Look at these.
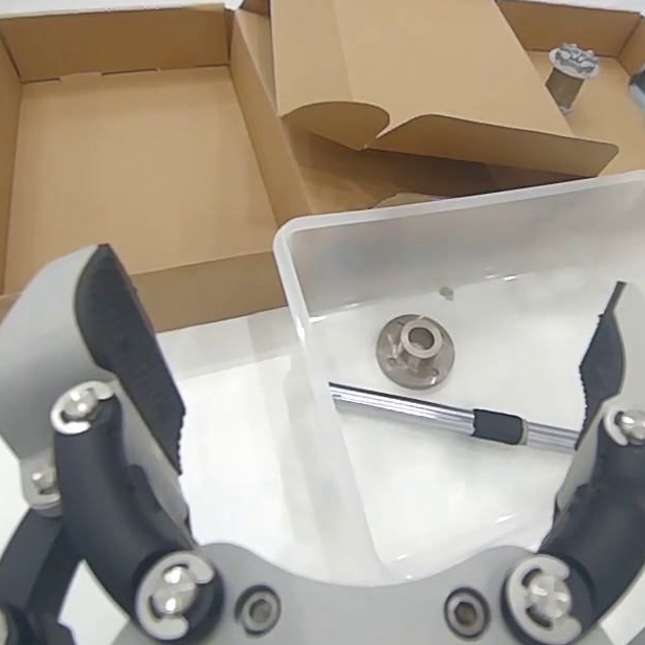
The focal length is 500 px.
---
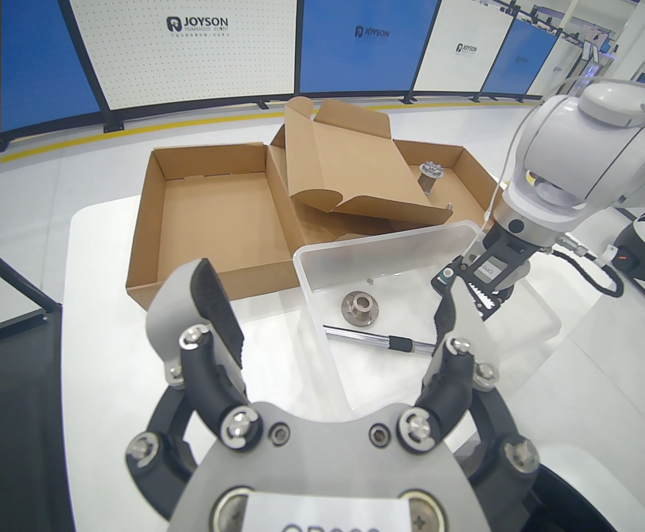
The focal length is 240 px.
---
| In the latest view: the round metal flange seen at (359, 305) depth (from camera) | 0.374m. |
